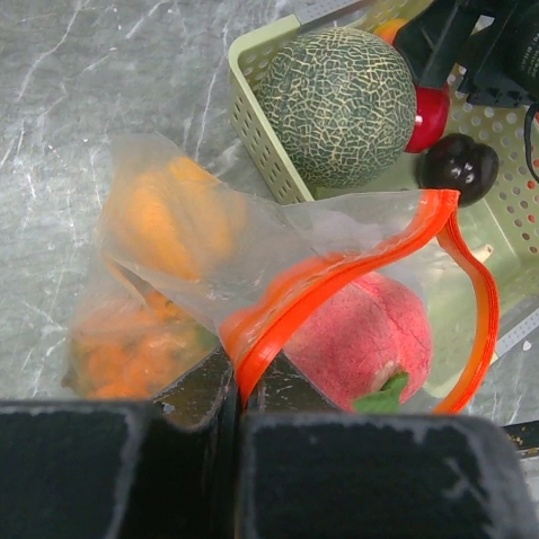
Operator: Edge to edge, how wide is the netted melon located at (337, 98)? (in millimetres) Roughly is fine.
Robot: ~98mm
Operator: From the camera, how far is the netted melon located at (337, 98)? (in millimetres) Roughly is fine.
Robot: ~287mm
